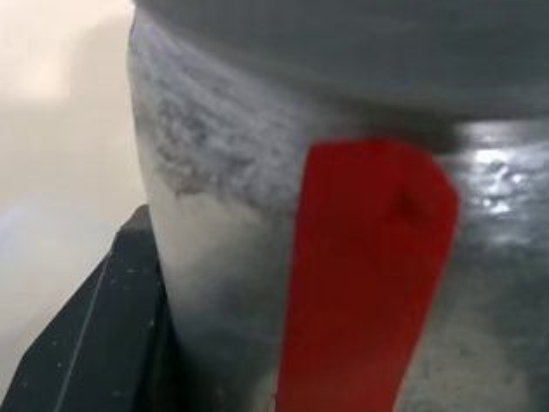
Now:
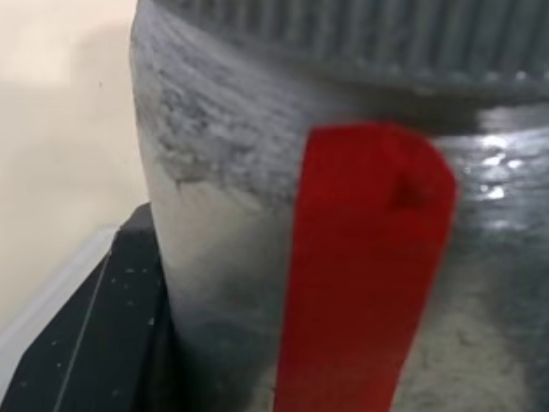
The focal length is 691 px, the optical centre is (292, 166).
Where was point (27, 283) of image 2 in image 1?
out of view
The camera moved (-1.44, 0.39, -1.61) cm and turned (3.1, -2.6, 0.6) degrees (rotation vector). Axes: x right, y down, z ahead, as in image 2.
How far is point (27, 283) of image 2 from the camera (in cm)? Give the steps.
In image 1: out of view, so can't triangulate
Depth ≈ 26.7 cm
